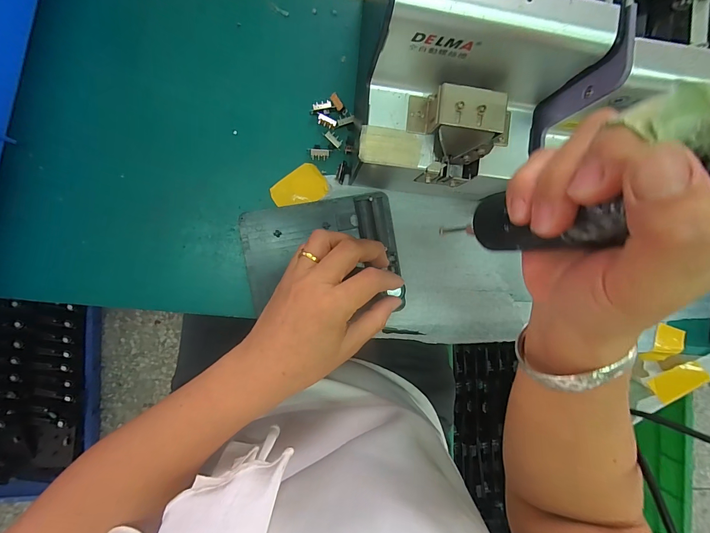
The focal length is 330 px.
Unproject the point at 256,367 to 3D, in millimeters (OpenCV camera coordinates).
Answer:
(-70, 72, 237)

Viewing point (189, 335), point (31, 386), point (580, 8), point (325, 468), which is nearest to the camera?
point (580, 8)

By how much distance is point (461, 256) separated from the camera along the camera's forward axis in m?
0.32

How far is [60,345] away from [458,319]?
3.384 ft

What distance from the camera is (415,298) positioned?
0.31 meters

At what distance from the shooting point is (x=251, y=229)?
0.29m

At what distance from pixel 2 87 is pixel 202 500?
33.1 cm

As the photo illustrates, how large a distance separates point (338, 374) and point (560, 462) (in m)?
0.24

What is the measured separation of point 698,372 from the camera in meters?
0.35

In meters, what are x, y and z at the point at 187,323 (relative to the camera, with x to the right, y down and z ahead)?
(-0.250, 0.085, 0.498)

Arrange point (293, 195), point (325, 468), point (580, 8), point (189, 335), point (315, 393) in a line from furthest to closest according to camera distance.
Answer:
1. point (189, 335)
2. point (315, 393)
3. point (293, 195)
4. point (325, 468)
5. point (580, 8)

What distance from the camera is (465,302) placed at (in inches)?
12.54

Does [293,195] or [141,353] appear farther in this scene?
[141,353]

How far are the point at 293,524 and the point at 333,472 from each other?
0.153 ft

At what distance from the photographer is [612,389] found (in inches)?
7.93

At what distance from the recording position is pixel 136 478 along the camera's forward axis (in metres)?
0.23

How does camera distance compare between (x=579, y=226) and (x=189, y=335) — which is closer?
(x=579, y=226)

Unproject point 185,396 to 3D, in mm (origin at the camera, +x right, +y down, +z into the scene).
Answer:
(-123, 94, 242)

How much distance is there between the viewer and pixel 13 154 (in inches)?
10.62

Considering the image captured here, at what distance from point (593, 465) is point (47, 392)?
3.735 ft

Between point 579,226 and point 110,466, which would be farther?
point 110,466

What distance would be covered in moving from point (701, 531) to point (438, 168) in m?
1.92

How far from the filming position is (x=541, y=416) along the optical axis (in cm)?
23.3
